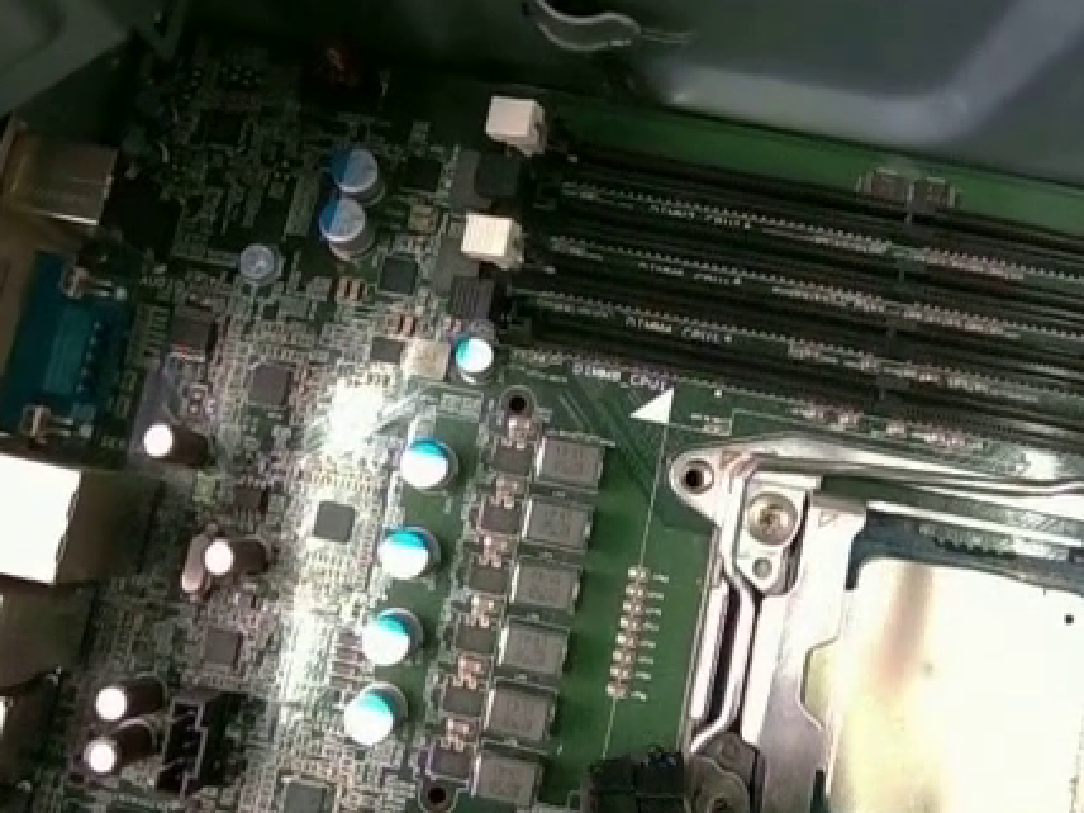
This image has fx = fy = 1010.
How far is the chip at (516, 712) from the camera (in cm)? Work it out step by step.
Physical size ≈ 1.0 cm
Edges: (487, 707), (549, 719)
Apparent size = √((549 − 487)² + (719 − 707)²) = 63 px
Depth = focal length × physical size / apparent size = 1010 × 1.0 / 63 = 16.0 cm
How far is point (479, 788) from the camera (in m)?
0.16
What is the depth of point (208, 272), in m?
0.18
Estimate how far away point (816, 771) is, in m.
0.16
